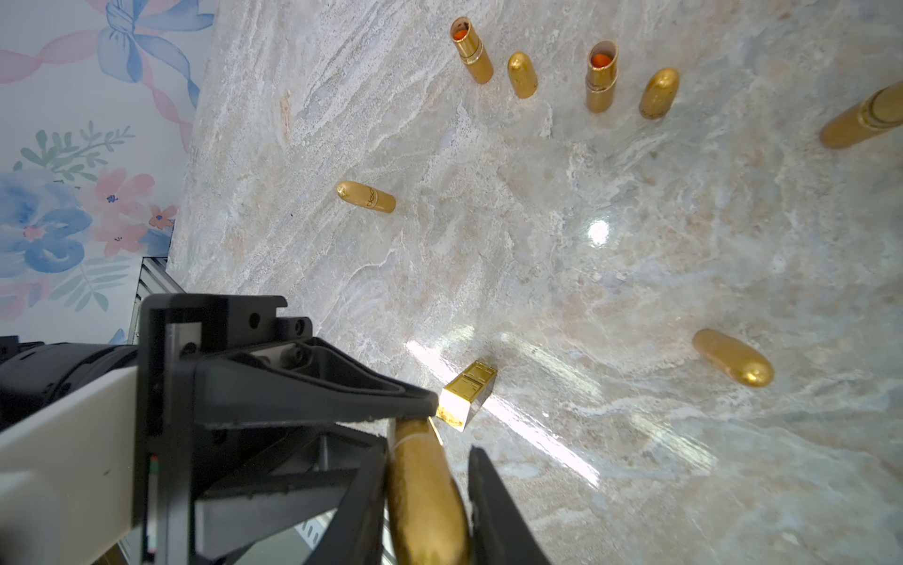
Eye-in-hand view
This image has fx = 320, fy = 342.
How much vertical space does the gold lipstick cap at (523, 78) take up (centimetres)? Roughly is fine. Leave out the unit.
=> 4
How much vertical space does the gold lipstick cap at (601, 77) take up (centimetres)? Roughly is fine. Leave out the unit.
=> 6
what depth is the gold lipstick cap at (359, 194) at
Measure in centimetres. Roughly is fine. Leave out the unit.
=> 28
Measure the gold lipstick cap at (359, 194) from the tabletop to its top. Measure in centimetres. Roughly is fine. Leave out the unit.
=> 7
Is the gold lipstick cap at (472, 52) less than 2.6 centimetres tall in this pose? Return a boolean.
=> false
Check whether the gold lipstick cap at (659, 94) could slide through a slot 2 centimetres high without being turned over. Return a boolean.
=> false
